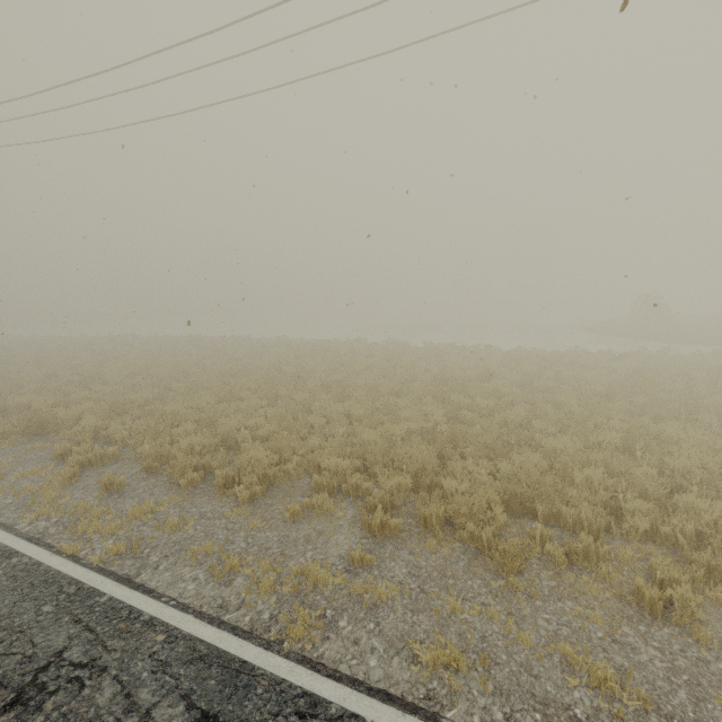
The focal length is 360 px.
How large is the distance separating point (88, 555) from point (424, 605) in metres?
4.76

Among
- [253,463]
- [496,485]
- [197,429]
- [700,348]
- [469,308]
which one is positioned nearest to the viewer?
[496,485]

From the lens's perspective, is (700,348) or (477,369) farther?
(700,348)

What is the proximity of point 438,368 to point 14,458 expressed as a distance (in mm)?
13810

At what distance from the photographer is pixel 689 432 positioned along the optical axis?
767 cm

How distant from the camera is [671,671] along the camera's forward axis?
11.2 ft

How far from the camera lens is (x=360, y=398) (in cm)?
1183

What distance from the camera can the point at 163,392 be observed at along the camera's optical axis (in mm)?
12641

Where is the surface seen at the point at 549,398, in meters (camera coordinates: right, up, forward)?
(5.75, -1.15, 10.99)

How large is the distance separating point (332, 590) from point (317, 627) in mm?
515

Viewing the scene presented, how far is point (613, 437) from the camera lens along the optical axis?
7633 mm

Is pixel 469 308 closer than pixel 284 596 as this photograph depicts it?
No

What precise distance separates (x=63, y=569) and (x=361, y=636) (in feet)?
13.3

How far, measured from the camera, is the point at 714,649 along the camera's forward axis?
3617 millimetres

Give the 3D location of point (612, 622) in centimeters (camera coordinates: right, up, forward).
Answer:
(274, -285, 394)

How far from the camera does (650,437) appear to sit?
769 centimetres

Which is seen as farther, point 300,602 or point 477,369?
point 477,369

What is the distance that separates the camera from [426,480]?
6.48 metres

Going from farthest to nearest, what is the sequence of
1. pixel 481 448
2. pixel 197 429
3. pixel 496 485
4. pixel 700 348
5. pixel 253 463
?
pixel 700 348
pixel 197 429
pixel 481 448
pixel 253 463
pixel 496 485

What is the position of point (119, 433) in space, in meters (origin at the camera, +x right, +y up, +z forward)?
(-6.09, -1.83, 9.09)

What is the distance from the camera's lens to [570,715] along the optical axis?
122 inches
